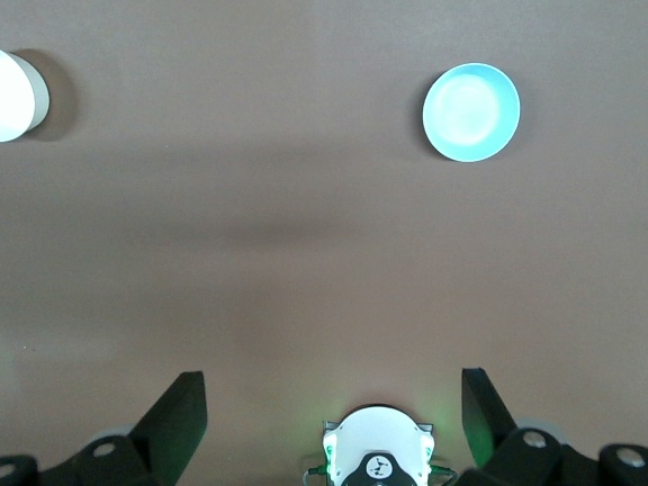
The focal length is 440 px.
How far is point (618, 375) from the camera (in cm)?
68.8
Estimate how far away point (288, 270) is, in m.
0.657
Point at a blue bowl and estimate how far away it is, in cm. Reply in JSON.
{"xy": [471, 113], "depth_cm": 57.5}
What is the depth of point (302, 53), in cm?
56.3
